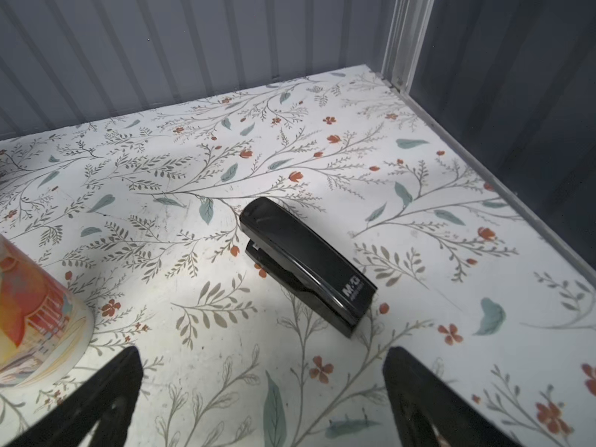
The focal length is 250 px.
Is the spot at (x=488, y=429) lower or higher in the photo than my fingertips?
Lower.
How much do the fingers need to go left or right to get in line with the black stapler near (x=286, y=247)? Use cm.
Right 1.1 centimeters.
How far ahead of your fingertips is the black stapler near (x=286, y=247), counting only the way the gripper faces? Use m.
0.076 meters.
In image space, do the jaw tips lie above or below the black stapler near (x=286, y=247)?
Below.
